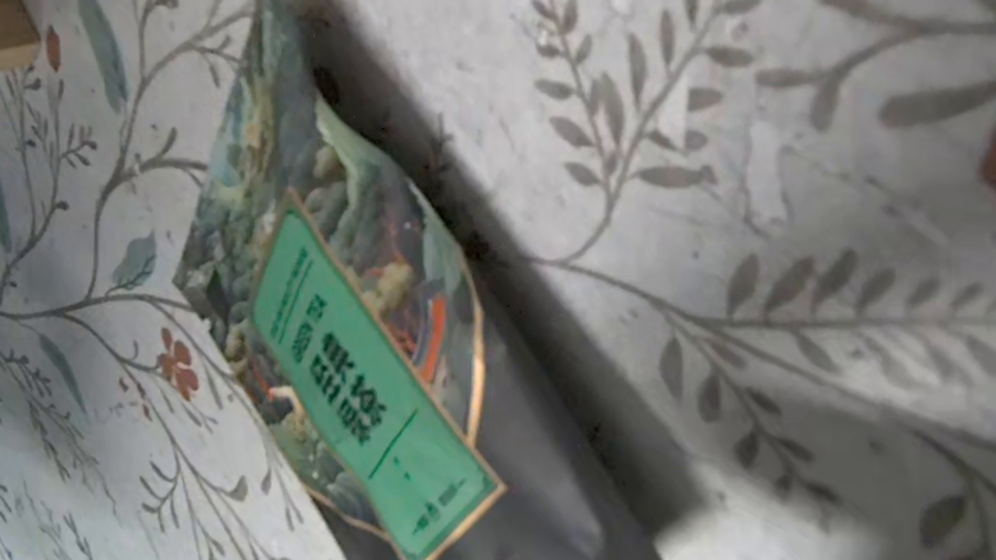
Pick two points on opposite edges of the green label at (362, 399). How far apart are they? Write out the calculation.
Actual size: about 4.9 cm
Edge pixels: (266, 267), (460, 534)
Size in pixels = sqrt((460 - 266)^2 + (534 - 267)^2) = 330 px
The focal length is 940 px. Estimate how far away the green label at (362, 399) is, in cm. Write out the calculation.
Depth = focal length * actual size / size in pixels = 940 * 4.9 / 330 = 14.0 cm
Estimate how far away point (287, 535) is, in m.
0.18
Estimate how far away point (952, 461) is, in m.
0.09
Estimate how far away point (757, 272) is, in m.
0.10
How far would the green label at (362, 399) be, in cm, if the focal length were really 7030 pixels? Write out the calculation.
Depth = focal length * actual size / size in pixels = 7030 * 4.9 / 330 = 104.4 cm
